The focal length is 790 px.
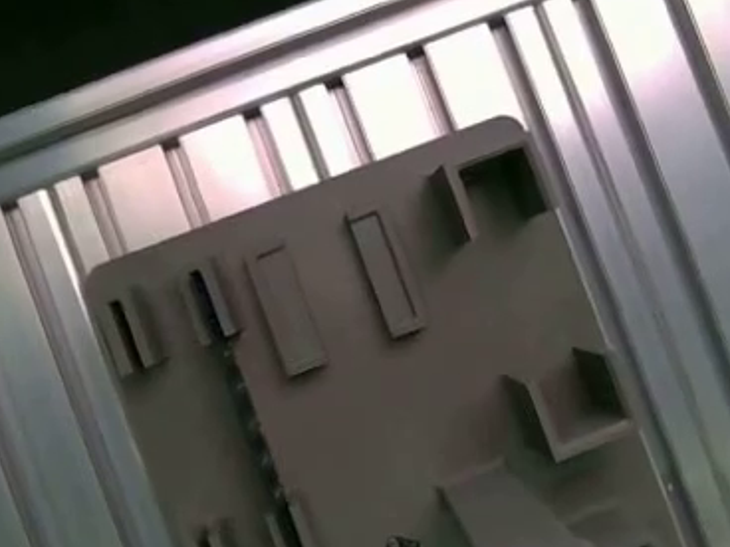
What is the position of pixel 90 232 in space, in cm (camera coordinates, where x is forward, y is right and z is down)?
(35.0, -12.5, -1.9)

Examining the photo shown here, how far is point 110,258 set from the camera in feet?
1.147

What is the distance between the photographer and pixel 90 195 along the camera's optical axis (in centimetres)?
35.3

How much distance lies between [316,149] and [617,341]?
16.2cm

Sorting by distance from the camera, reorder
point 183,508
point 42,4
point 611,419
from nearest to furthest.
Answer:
point 611,419
point 183,508
point 42,4

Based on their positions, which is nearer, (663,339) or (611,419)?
(611,419)

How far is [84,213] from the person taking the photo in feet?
1.147

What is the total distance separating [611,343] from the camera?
0.363m

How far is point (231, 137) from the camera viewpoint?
354mm

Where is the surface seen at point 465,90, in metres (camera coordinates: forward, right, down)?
(0.360, 0.045, -0.084)

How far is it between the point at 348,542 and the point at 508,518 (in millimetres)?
99

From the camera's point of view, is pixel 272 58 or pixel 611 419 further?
pixel 272 58

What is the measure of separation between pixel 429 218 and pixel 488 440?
0.333 ft

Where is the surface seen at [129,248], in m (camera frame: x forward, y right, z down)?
(0.350, -0.106, -0.011)

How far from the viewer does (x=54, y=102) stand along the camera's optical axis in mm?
347

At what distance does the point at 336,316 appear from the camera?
348 millimetres

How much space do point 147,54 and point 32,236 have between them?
85.2 cm

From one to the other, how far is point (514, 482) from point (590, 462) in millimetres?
51

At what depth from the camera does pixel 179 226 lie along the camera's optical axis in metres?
0.351

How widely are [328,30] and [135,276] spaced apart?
0.463 ft

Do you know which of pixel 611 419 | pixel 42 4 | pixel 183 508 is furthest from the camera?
pixel 42 4

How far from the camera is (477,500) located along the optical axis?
0.312m

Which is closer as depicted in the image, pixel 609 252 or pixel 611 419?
pixel 611 419
